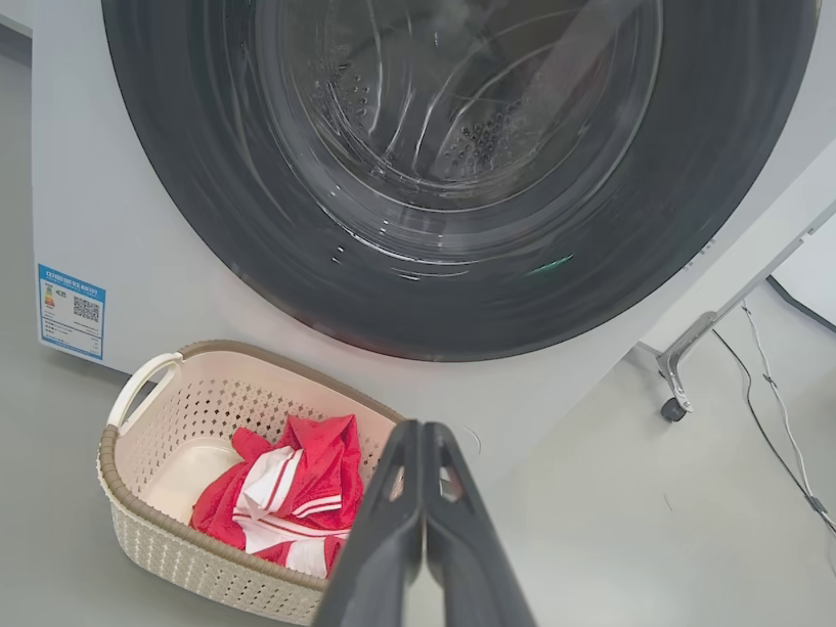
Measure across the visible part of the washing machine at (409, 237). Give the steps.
Physical size ≈ 56.4 cm
Edge pixels: (34, 237), (713, 237)
Size in pixels = 713 - 34 = 679 px
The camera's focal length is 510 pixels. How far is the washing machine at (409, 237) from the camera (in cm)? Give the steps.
Depth = focal length × physical size / size in pixels = 510 × 56.4 / 679 = 42.4 cm
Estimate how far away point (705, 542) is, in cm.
87.2
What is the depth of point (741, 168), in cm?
33.8
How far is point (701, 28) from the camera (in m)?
0.310
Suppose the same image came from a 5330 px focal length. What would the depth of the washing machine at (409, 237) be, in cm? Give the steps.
Depth = focal length × physical size / size in pixels = 5330 × 56.4 / 679 = 442.7 cm
